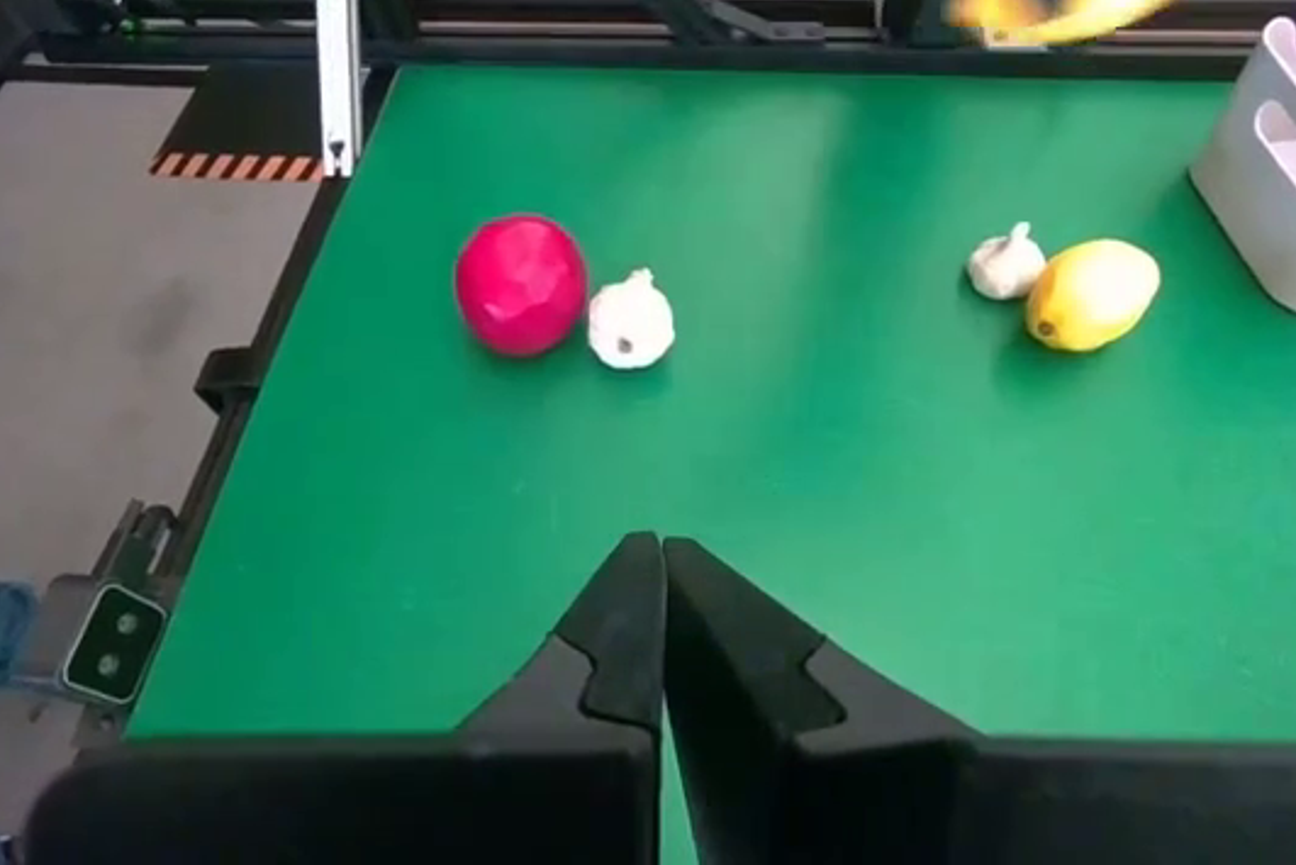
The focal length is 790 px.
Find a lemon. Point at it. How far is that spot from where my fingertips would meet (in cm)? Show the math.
Where the fingertips would meet: at (668, 566), depth ≈ 10.9 cm
Lemon: at (1095, 291), depth ≈ 36.6 cm
Forward = object depth − fingertip depth = 36.6 − 10.9 = 25.7 cm
Right of the fingertips ≈ 22.5 cm
Down from the fingertips ≈ -8.4 cm
Total distance = √(forward² + right² + down²) = √(25.7² + 22.5² + (-8.4)²) = 35.2 cm
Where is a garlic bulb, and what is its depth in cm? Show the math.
Pixel: (629, 308)
Edge pixels: (610, 286), (650, 364)
Apparent span = √((650 − 610)² + (364 − 286)²) = 88 px
Real span ≈ 4.3 cm
Distance from the camera = focal length × real span ÷ apparent span = 790 × 4.3 ÷ 88 = 38.6 cm
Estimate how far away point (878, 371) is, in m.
0.40
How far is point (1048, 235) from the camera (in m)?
0.43
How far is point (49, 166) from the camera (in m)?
1.86
